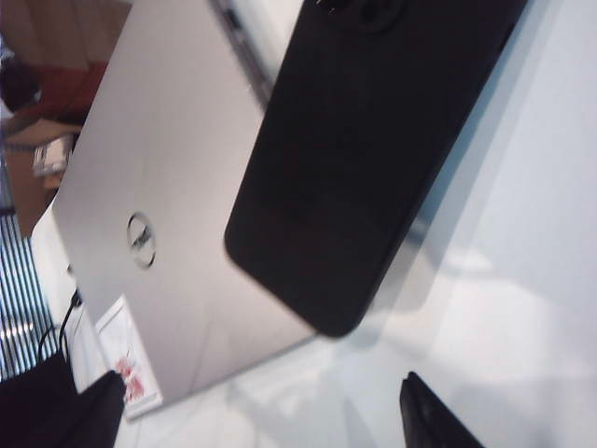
how far do the fingers have to go forward to get to the silver laptop seen at (x=147, y=193)
1. 5.0 centimetres
2. 20.0 centimetres
3. 10.0 centimetres
Answer: 2
What's the left-right and up-down distance between where the gripper is pointing and the black phone seen at (x=382, y=78)?
1. 3.7 centimetres to the right and 4.4 centimetres up
2. 3.7 centimetres to the left and 4.4 centimetres up
3. 3.7 centimetres to the right and 4.4 centimetres down
4. 3.7 centimetres to the left and 4.4 centimetres down
Answer: 1
Which side of the fingers is the silver laptop seen at (x=147, y=193) on, and how far over?
1. 10.4 centimetres to the right
2. 10.4 centimetres to the left
Answer: 2
